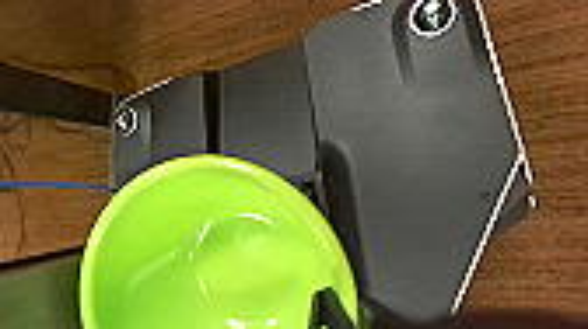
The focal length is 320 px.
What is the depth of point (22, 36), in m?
1.063
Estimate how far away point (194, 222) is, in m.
0.167
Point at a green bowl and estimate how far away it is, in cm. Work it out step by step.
Location: (215, 250)
Opposite edges: (89, 241), (337, 241)
Apparent span = 337 - 89 = 248 px
Physical span ≈ 11.9 cm
Distance from the camera = focal length * physical span / apparent span = 320 * 11.9 / 248 = 15.4 cm
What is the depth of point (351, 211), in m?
0.397
